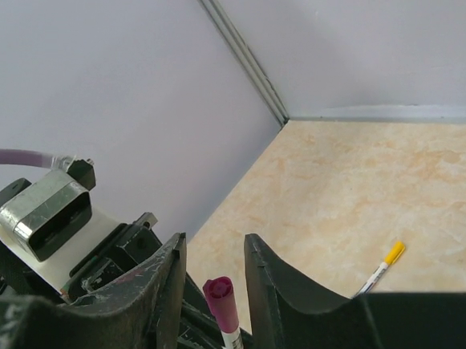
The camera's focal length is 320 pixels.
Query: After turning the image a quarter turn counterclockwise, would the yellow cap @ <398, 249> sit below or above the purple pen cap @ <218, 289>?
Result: above
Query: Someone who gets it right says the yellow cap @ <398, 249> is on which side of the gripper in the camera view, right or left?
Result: right
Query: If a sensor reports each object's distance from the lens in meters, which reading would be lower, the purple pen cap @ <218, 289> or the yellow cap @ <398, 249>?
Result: the purple pen cap
